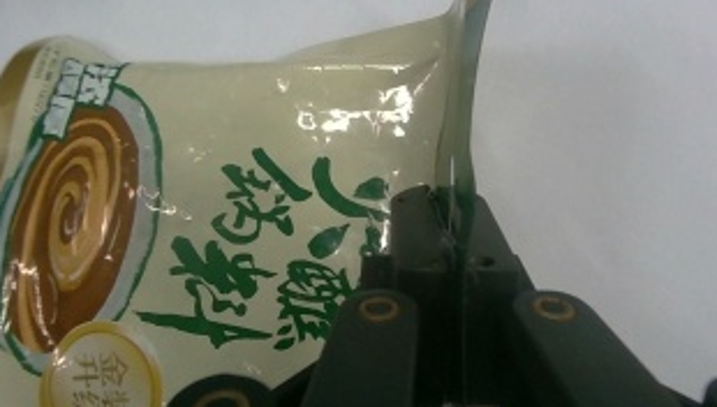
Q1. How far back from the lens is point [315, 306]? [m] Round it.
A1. ~0.12 m.

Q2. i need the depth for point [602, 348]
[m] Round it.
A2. ~0.06 m.

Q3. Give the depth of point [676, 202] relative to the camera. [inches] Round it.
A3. ~5 in.

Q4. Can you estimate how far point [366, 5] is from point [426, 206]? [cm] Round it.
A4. ~8 cm.

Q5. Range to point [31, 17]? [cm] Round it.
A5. ~17 cm.

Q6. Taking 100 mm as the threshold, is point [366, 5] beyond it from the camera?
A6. Yes.

